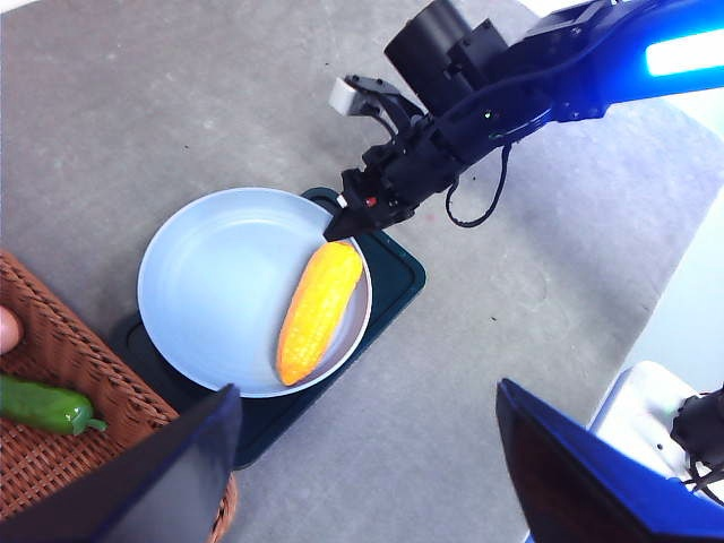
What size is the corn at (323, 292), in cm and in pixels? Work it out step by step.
Real size ≈ 14.5 cm
Edges: (282, 382), (347, 243)
Size in the image = √((347 - 282)² + (382 - 243)²) = 153 px
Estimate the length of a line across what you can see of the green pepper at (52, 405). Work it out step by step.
Real size ≈ 3.1 cm
Edges: (46, 431), (57, 387)
Size in the image = √((57 - 46)² + (431 - 387)²) = 45 px
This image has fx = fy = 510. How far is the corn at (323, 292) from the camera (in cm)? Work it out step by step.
Distance = focal length · real size / size in the image = 510 · 14.5 / 153 = 48.3 cm
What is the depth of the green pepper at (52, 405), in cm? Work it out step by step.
Distance = focal length · real size / size in the image = 510 · 3.1 / 45 = 35.1 cm
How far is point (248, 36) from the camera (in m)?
0.689
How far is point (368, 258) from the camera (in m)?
0.540
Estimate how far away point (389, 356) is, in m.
0.489
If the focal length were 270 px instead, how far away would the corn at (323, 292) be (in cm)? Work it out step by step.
Distance = focal length · real size / size in the image = 270 · 14.5 / 153 = 25.6 cm
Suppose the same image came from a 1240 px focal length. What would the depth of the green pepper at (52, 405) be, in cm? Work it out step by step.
Distance = focal length · real size / size in the image = 1240 · 3.1 / 45 = 85.4 cm
